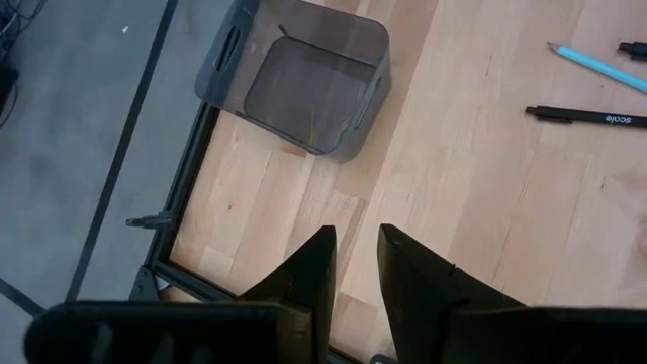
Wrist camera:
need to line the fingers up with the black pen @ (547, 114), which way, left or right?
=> right
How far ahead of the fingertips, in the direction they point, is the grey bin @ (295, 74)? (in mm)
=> 343 mm
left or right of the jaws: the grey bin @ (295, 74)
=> left
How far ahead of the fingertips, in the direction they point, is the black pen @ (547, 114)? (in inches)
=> 8.7 in
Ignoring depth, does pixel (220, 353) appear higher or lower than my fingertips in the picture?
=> lower
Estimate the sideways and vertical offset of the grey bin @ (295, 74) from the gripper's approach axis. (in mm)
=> left by 50 mm / up by 46 mm
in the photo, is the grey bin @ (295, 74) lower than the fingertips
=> no
